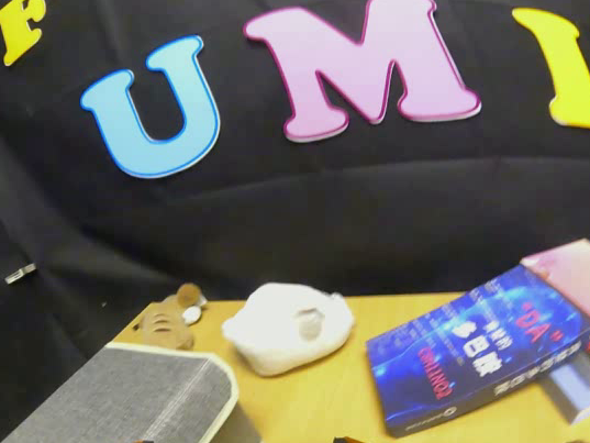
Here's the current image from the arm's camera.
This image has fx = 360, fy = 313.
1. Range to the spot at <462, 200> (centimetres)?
approximately 63.8 centimetres
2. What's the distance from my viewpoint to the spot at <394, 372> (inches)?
approximately 15.8 inches
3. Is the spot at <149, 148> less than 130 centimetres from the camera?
yes
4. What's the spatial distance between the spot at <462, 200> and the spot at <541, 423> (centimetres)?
approximately 46.2 centimetres
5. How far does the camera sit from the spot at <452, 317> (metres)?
approximately 0.448 metres
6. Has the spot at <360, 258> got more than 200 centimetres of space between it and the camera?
no
